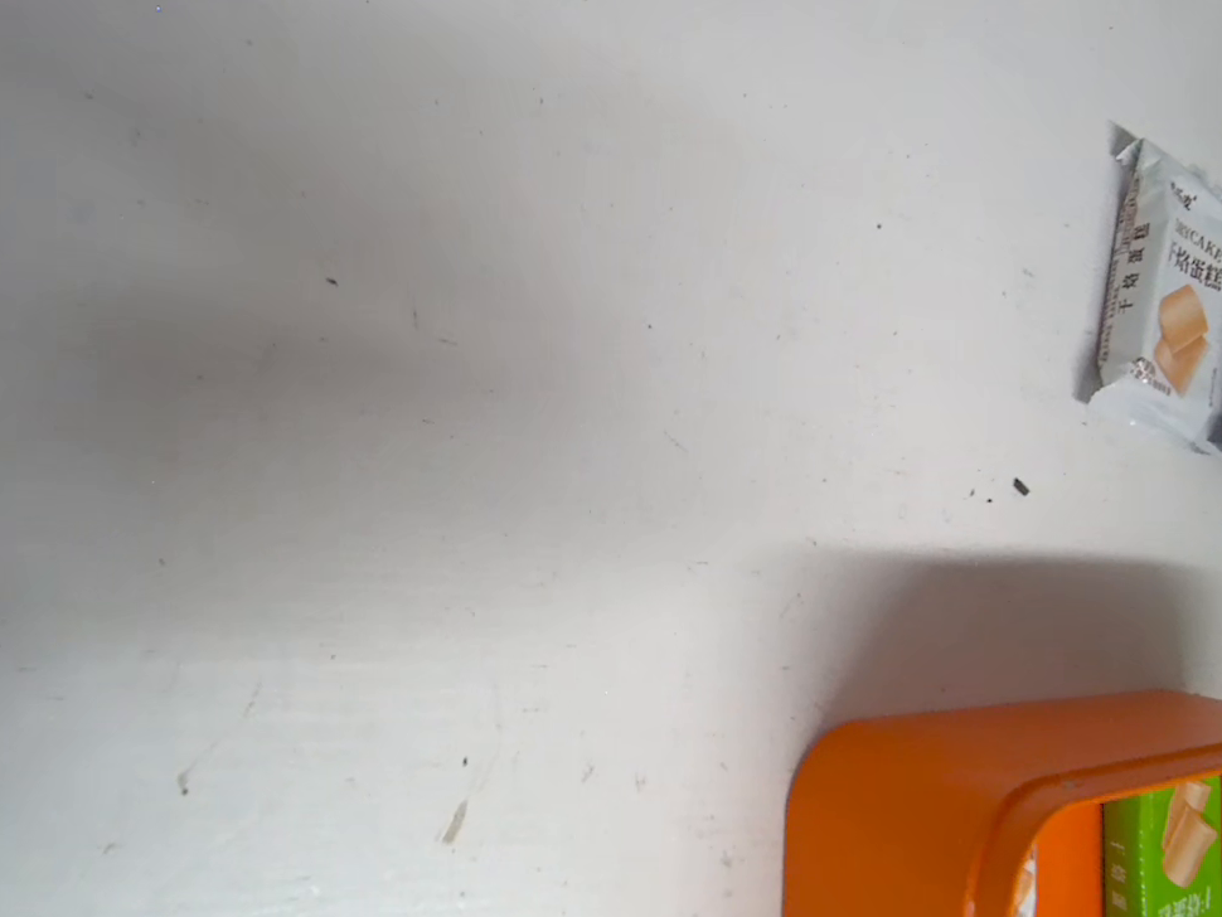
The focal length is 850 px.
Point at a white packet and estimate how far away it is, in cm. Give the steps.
Position in the image: (1170, 256)
Endpoints: (1155, 427), (1185, 167)
Apparent size = sqrt((1185 - 1155)**2 + (427 - 167)**2) = 262 px
Actual size ~ 8.0 cm
Depth = focal length * actual size / apparent size = 850 * 8.0 / 262 = 26.0 cm
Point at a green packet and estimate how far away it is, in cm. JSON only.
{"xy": [1163, 860], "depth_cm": 25.2}
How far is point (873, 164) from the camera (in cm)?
22.5
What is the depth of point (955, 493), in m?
0.239
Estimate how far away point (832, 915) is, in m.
0.194
